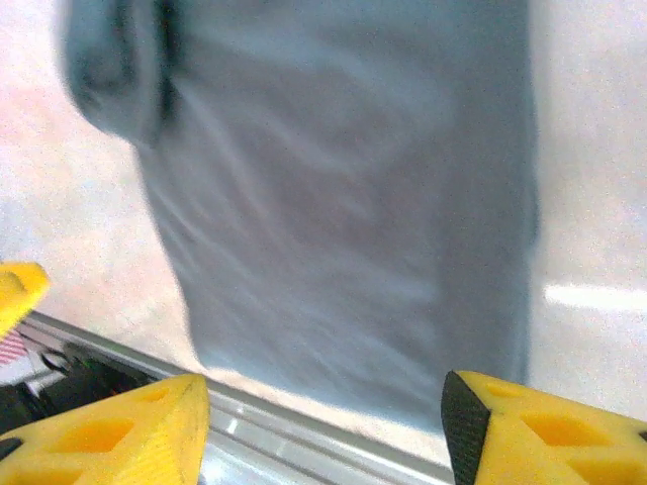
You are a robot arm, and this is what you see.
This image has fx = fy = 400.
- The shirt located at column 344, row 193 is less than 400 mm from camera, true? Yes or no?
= yes
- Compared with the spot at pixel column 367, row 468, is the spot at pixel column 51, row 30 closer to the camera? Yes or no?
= no
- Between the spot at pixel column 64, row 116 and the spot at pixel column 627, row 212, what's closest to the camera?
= spot at pixel column 627, row 212
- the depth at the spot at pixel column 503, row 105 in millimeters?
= 141
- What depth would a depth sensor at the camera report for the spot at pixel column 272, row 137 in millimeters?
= 188
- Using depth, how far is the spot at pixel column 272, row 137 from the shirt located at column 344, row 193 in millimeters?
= 44
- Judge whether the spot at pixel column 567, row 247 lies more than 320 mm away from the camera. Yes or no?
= no
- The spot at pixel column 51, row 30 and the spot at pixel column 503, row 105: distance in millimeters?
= 345
